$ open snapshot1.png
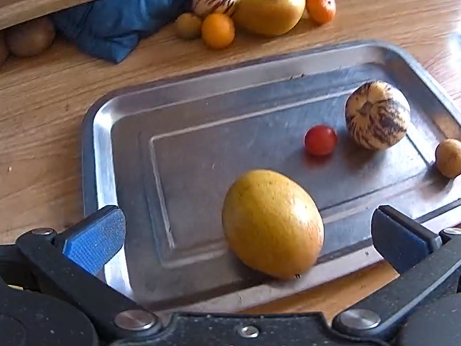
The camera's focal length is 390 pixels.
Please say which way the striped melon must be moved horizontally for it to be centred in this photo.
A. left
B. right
A
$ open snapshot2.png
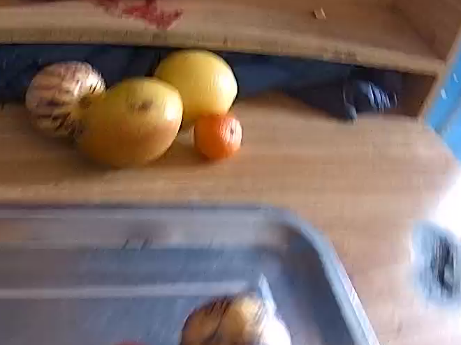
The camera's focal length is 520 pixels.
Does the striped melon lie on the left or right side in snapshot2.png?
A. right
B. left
B
